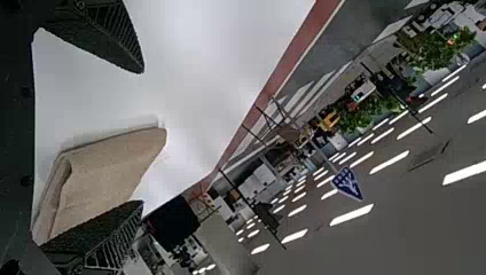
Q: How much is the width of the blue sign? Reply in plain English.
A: The blue sign has a width of 1.5 ft.
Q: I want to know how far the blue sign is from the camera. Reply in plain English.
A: The z-distance from the camera to the blue sign is 11.5 ft.
